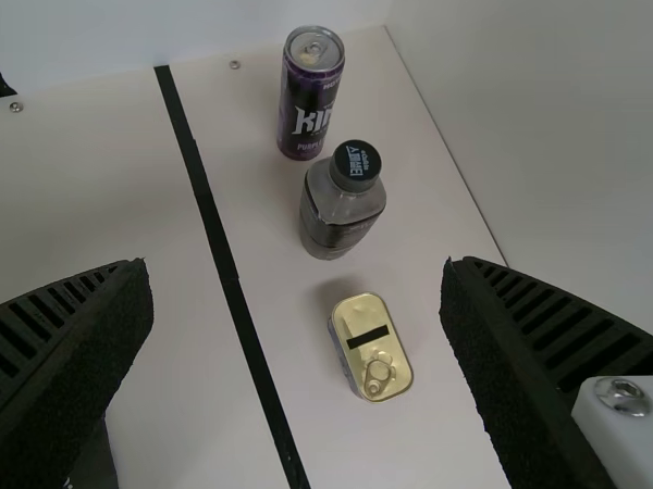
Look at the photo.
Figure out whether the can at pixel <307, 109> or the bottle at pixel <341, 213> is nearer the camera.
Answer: The bottle.
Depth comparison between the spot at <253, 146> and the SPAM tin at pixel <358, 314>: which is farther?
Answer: The spot at <253, 146>.
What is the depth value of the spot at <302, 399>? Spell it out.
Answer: Four hundred twenty-six millimetres.
